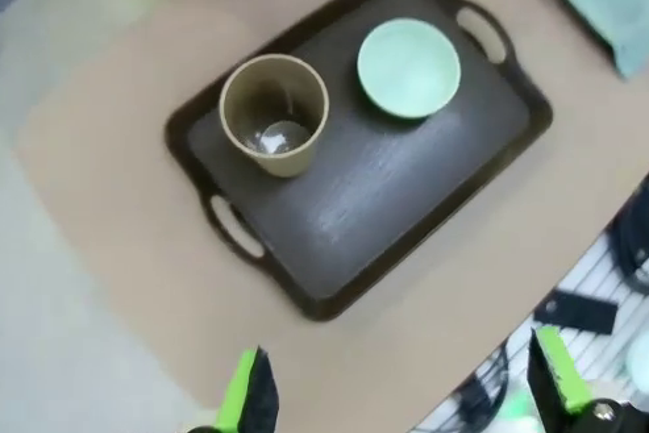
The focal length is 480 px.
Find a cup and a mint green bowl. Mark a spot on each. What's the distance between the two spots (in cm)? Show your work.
Cup: pixel (274, 99), depth ≈ 46.4 cm
Mint green bowl: pixel (408, 63), depth ≈ 52.1 cm
Difference across the image ≈ 14.5 cm
Depth difference = 52.1 - 46.4 = 5.7 cm
Total distance = sqrt(difference across the image^2 + depth difference^2) = sqrt(14.5^2 + 5.7^2) = 15.6 cm
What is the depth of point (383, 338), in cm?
51.8
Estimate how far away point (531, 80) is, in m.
0.567
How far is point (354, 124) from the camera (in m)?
0.546
